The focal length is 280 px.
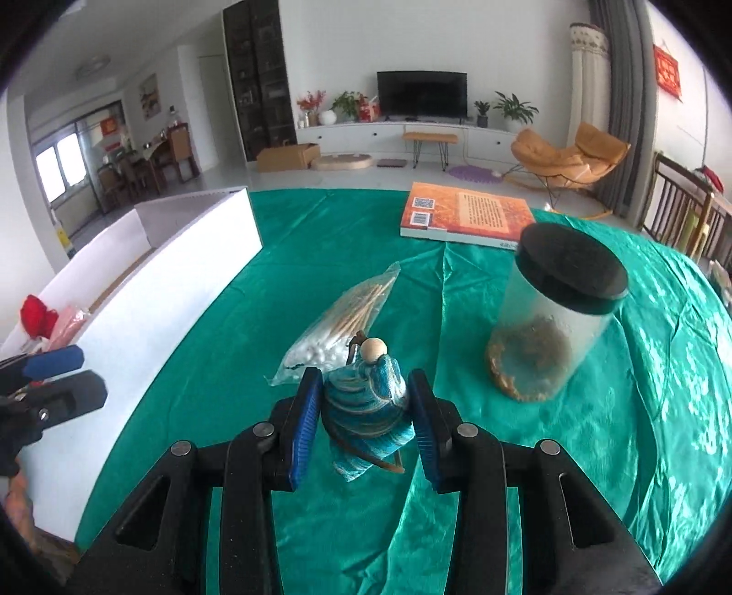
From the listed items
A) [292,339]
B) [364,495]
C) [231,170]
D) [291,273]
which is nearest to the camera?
[364,495]

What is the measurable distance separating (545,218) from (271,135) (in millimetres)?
3204

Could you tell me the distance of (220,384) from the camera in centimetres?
22.5

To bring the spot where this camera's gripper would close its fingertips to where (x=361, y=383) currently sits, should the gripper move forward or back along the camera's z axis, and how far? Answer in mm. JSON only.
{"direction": "back", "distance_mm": 30}

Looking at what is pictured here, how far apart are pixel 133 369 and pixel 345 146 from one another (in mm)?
2880

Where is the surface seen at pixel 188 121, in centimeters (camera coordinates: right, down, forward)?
(-247.4, -258.8, 283.1)

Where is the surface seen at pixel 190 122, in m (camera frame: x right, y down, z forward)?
(-2.445, -2.566, 2.865)

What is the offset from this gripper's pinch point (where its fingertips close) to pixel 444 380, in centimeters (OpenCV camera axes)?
(6.6, 2.6, 8.6)

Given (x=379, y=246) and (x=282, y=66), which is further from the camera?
(x=282, y=66)

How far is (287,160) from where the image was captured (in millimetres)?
2514

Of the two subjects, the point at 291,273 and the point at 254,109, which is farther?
the point at 254,109

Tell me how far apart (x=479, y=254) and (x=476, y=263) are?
2.3 cm

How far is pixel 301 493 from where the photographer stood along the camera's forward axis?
156 mm

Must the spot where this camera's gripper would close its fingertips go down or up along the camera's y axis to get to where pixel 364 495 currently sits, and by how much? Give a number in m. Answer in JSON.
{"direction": "down", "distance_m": 0.090}

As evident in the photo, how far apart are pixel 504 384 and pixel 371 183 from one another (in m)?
2.083

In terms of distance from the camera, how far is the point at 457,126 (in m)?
2.111

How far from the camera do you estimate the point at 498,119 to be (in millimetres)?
2021

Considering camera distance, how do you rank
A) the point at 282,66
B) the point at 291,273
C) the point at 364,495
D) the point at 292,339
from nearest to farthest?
the point at 364,495, the point at 292,339, the point at 291,273, the point at 282,66

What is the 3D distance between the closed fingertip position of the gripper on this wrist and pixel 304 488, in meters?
0.103

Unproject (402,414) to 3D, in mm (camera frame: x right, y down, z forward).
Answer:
(15, 41, 97)

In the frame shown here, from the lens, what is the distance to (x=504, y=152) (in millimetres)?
2106

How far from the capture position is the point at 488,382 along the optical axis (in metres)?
0.209

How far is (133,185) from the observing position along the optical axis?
2936mm

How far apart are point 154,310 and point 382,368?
253 millimetres

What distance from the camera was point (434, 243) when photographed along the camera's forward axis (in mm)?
368

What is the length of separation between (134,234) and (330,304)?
45.3 cm

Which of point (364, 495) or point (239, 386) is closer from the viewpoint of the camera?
point (364, 495)
